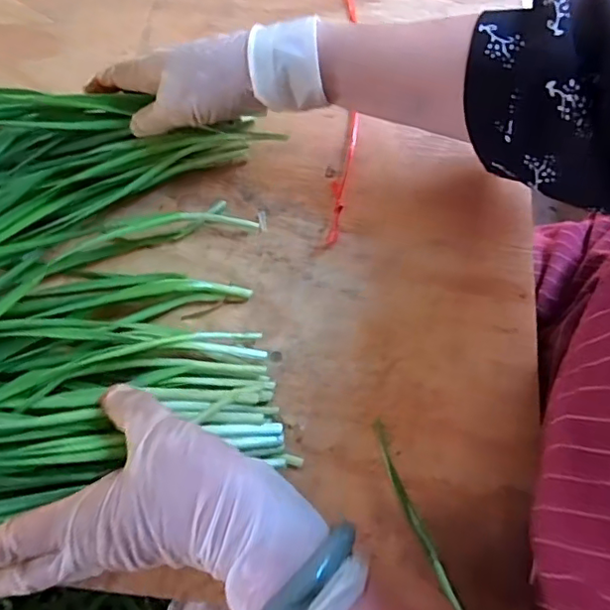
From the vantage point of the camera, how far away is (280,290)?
37.4 centimetres

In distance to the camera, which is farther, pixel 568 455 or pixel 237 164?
pixel 237 164

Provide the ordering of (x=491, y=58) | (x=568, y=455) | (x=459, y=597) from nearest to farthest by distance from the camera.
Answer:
(x=568, y=455) < (x=491, y=58) < (x=459, y=597)

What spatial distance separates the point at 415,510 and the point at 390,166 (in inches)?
8.56

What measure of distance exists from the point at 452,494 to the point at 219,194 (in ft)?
0.78

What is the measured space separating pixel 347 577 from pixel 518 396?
0.519ft

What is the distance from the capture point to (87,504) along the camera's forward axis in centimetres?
28.3

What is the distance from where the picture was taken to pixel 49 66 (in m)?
0.41

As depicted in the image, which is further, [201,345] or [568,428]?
[201,345]

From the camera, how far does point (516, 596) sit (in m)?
0.34

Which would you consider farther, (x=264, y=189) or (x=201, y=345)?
(x=264, y=189)

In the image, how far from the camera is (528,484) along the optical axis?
0.35 metres

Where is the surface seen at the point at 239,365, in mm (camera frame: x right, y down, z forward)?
(-38, 32, 352)

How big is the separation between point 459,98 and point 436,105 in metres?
0.01

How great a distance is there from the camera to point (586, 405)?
0.793ft

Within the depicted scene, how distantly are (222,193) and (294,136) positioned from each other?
0.07 meters

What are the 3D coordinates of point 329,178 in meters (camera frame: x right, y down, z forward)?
(0.019, -0.093, 0.392)

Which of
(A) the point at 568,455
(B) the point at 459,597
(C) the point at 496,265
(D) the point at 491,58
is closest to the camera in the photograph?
(A) the point at 568,455

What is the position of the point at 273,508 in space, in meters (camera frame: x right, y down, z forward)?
(-0.013, 0.088, 0.281)

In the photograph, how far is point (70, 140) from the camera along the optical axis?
0.36m

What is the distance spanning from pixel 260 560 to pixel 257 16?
15.02 inches

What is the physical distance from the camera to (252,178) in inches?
15.39

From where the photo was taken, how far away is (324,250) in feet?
1.25
